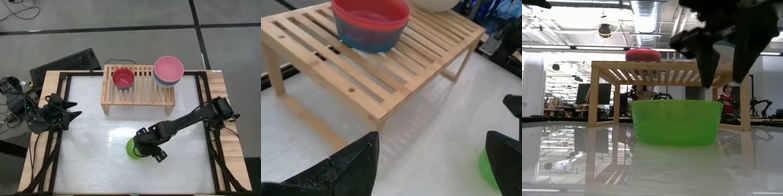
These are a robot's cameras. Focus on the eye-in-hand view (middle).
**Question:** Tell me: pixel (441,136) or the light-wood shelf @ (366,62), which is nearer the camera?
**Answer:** the light-wood shelf @ (366,62)

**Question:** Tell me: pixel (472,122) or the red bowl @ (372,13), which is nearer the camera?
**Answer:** the red bowl @ (372,13)

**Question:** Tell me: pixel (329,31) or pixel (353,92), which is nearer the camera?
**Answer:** pixel (353,92)

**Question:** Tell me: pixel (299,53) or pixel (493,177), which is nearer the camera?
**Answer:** pixel (299,53)

